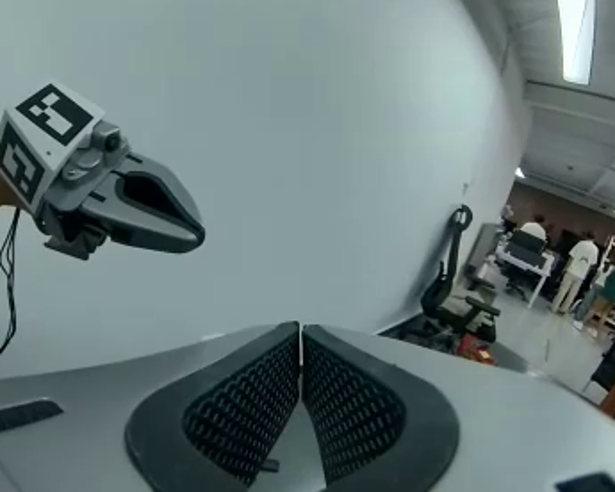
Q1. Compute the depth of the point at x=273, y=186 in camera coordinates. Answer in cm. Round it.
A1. 82

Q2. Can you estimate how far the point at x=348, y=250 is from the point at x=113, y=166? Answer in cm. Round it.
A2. 110

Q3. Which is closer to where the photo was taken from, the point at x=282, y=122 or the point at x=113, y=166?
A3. point at x=113, y=166

